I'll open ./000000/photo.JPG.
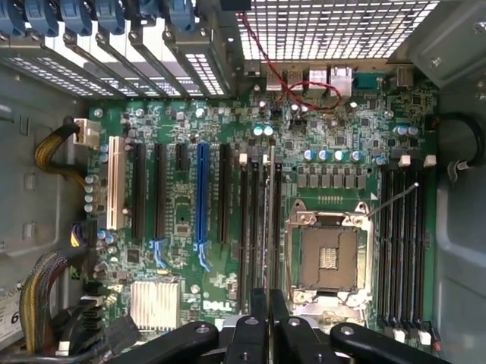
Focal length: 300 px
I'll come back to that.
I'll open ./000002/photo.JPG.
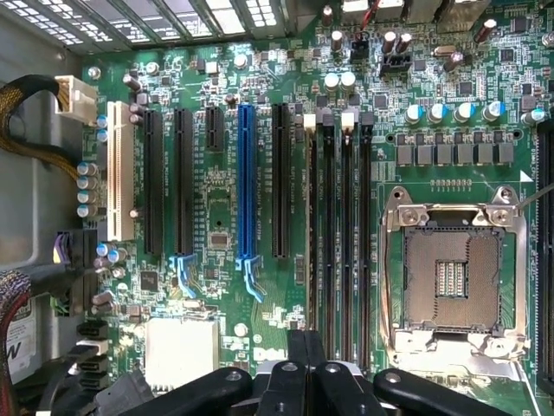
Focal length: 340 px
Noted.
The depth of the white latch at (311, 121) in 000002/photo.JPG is one hundred eighty-five millimetres.
